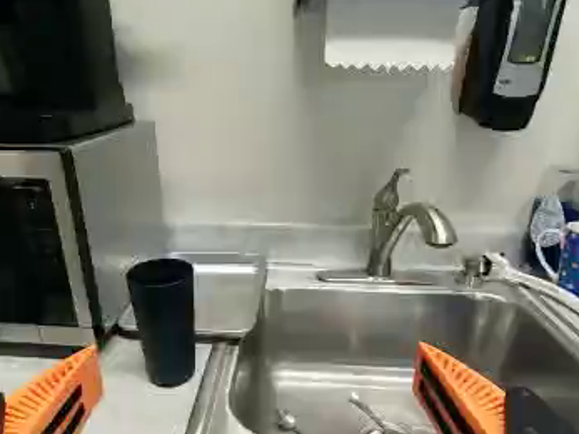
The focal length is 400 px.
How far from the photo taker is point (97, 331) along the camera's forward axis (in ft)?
1.85

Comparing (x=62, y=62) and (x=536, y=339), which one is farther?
(x=536, y=339)

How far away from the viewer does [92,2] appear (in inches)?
24.34

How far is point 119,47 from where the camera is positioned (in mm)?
831

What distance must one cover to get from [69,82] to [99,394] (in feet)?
1.88

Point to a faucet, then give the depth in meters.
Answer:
[386, 231], 0.805 meters

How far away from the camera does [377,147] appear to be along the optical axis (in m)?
0.90

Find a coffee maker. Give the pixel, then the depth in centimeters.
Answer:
(12, 9), 56.8 centimeters

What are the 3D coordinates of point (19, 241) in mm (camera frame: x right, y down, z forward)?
(-373, 33, 515)

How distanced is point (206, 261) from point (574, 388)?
0.72 meters

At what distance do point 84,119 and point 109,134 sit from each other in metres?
0.04

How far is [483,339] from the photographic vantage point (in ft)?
2.72

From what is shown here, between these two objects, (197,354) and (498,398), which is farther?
(197,354)

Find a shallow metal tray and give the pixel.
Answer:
(224, 294)

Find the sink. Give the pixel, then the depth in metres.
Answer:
(322, 351), 0.847 metres

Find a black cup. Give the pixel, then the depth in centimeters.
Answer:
(161,322), 50.4 centimeters

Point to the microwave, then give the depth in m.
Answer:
(97,206), 0.564 m

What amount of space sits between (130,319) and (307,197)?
18.78 inches

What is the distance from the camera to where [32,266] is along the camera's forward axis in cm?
52.5

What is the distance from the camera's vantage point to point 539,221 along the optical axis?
2.881 feet

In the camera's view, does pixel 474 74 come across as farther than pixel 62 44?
Yes

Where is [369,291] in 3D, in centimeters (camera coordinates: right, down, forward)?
(16.2, 15.7, 82.7)

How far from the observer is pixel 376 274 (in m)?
0.85
